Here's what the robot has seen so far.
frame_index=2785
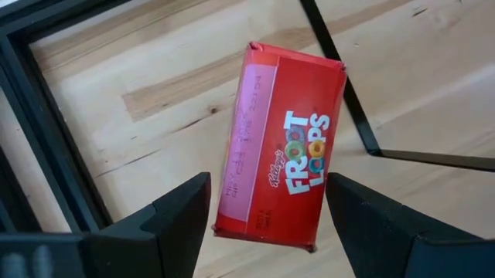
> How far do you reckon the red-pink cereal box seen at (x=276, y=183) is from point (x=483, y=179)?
24.6 centimeters
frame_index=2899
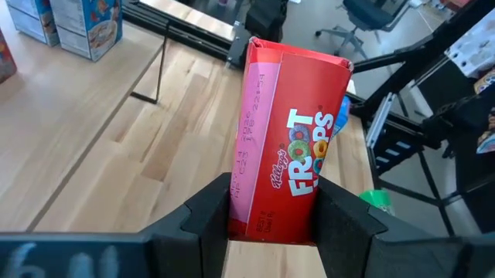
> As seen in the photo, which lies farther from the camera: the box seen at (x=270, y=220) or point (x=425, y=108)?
point (x=425, y=108)
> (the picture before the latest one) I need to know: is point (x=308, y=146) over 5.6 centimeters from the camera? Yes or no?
yes
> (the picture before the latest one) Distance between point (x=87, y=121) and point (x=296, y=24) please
19.1 centimeters
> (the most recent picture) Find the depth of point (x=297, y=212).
8.4 centimeters
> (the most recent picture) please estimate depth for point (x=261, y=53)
8.5 centimeters
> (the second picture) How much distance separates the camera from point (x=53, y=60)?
29.4 centimeters
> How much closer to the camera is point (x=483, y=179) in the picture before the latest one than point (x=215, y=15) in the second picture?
200.9 centimeters
